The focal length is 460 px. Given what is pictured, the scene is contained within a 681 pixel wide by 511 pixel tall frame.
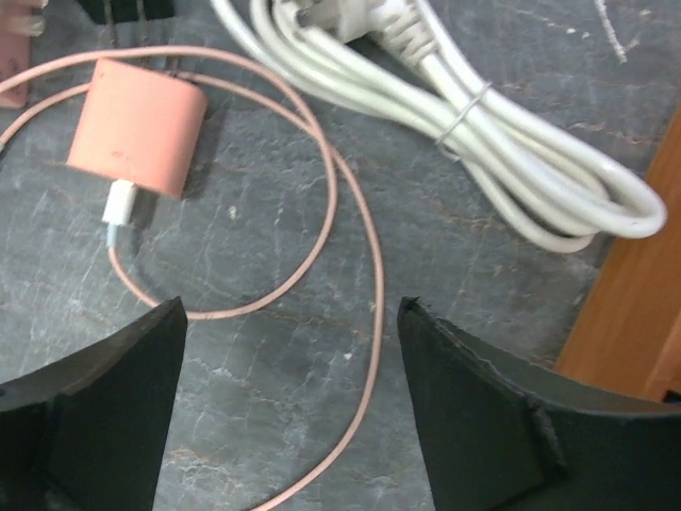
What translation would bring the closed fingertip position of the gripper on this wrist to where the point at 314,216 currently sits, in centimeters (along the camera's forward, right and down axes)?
(5.0, 0.4, -3.4)

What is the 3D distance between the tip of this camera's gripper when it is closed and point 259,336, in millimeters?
54

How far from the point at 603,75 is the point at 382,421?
0.599ft

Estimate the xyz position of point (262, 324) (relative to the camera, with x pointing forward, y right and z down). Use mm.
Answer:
(196, -34, 30)

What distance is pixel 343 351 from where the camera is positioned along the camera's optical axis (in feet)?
0.66

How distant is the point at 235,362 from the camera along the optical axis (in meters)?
0.20

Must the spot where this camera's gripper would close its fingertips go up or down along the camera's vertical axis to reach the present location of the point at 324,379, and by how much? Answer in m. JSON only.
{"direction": "down", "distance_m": 0.037}

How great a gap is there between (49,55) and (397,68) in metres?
0.15

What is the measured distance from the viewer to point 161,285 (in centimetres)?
19.0

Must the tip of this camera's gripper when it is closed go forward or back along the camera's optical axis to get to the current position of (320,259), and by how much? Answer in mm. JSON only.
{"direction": "forward", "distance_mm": 51}

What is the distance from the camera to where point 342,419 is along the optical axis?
201 millimetres

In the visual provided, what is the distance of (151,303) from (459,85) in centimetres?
14.7

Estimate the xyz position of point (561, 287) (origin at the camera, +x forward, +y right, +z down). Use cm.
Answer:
(21.4, 9.7, 1.5)

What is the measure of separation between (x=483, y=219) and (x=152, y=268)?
146 millimetres

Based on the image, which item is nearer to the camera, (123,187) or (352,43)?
(123,187)

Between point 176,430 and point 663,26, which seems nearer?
point 176,430

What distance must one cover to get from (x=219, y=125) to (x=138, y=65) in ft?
0.14

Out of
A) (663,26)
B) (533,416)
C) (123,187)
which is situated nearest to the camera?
(533,416)

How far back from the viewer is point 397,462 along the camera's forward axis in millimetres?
204

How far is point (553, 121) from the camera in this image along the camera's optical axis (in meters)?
0.21

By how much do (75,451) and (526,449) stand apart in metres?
0.07

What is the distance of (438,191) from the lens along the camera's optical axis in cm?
20.6

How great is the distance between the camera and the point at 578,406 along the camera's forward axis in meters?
0.07

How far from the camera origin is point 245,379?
0.20 m

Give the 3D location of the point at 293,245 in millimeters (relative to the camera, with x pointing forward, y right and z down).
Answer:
(198, -21, -4)

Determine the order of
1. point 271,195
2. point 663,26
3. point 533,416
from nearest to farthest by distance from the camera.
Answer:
point 533,416, point 271,195, point 663,26

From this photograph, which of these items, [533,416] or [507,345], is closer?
[533,416]
